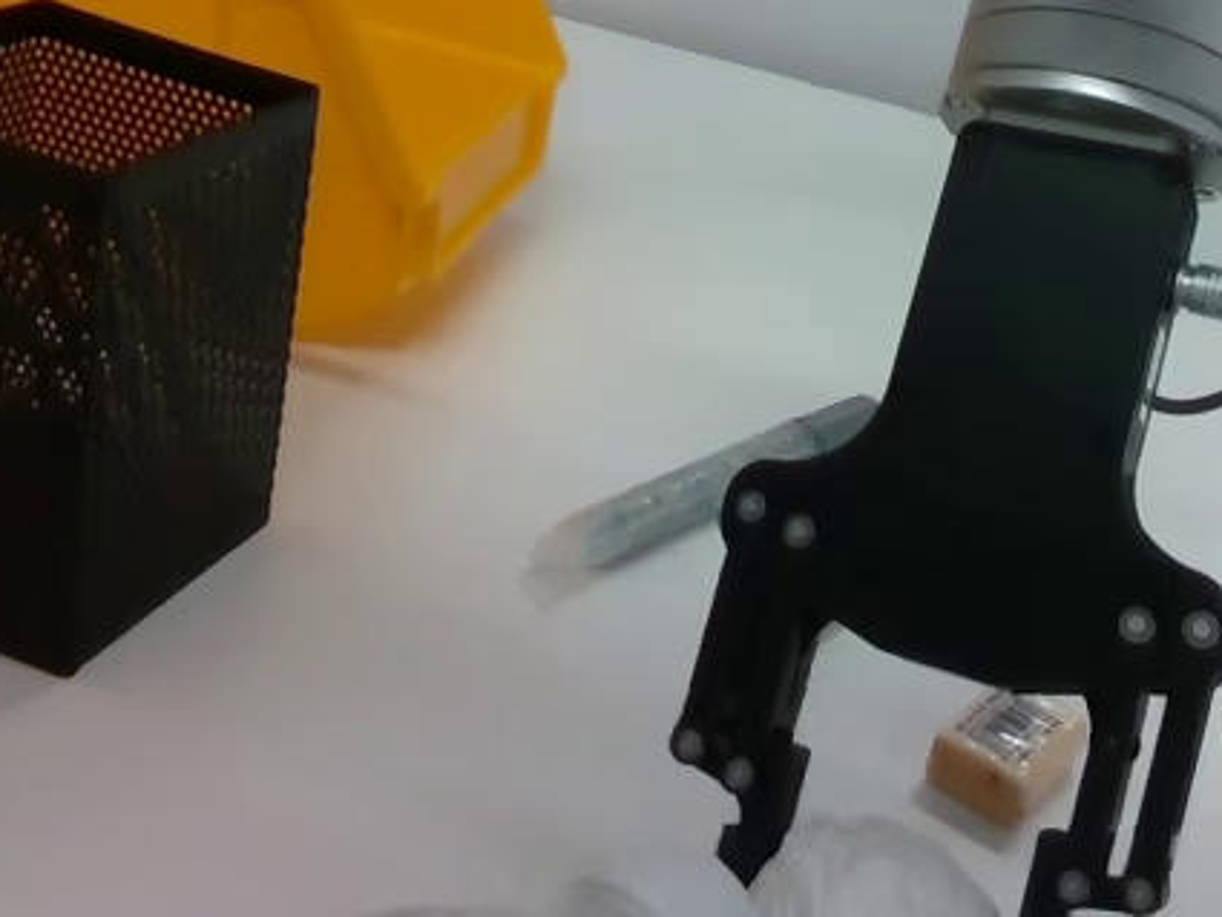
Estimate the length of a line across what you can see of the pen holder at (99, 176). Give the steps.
Physical span ≈ 13.3 cm
Edges: (103, 21), (103, 648)
Span in the image = 648 - 21 = 627 px
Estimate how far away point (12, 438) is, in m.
0.33
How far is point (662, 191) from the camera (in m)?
0.67
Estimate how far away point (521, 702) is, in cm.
37.1
